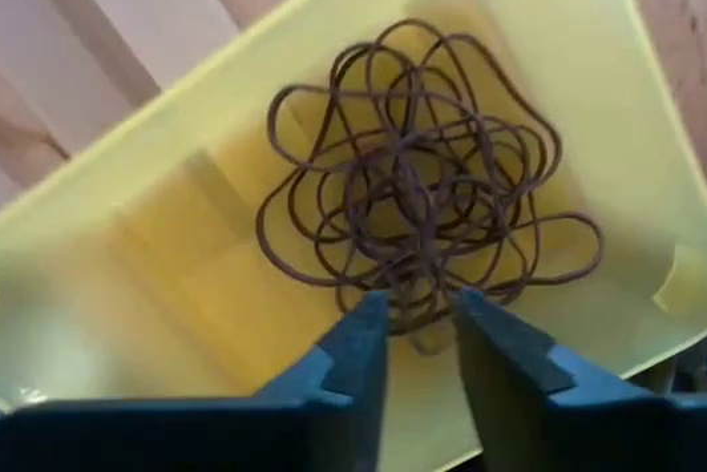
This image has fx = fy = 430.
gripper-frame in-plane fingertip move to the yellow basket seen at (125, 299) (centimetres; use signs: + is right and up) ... -11.9, -3.2
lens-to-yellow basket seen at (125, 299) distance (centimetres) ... 17.7
